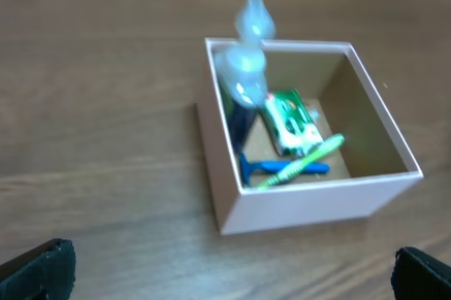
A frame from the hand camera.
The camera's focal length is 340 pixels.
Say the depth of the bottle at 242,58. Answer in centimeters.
Looks like 31.7cm.
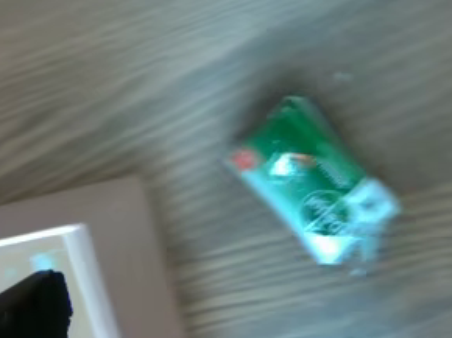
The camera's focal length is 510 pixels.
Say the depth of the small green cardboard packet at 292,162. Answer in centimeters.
Looks like 28.3cm.
